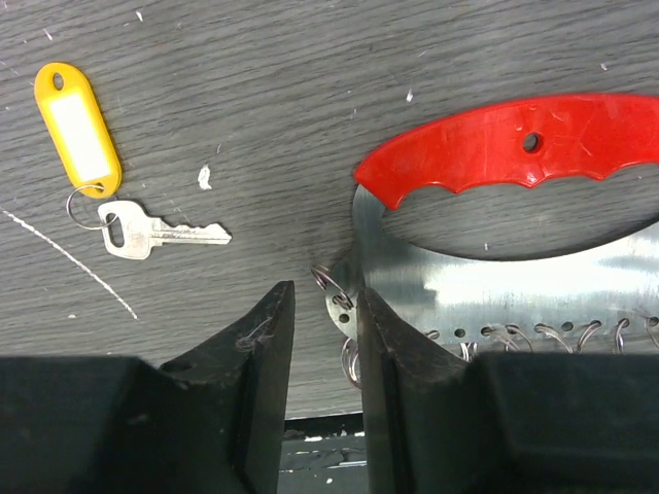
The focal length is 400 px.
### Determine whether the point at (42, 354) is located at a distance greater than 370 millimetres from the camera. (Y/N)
N.

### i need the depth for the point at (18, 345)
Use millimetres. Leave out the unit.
187

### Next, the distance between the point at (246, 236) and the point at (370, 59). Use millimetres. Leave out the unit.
78

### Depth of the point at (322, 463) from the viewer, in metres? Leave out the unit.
0.192

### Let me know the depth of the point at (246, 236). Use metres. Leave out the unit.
0.157

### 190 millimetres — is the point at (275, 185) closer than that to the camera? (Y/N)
Y.

